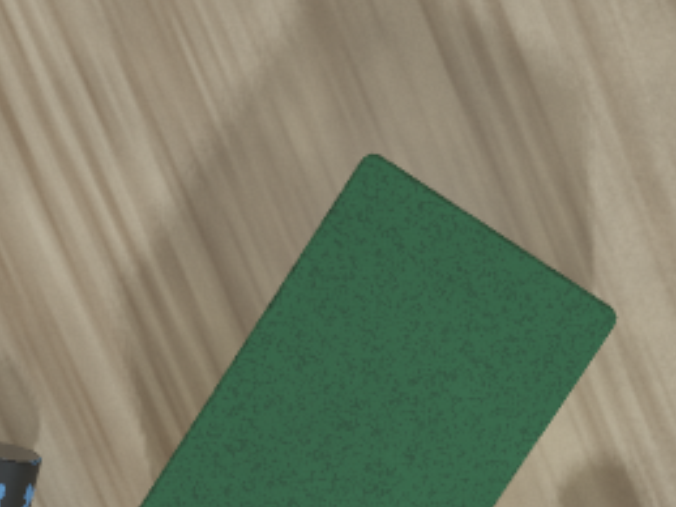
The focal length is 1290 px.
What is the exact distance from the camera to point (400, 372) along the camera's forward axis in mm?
304

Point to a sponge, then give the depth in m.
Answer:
(371, 422), 0.305 m

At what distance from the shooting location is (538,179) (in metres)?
0.338

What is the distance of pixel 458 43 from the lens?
13.31 inches

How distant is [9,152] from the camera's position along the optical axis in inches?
13.59
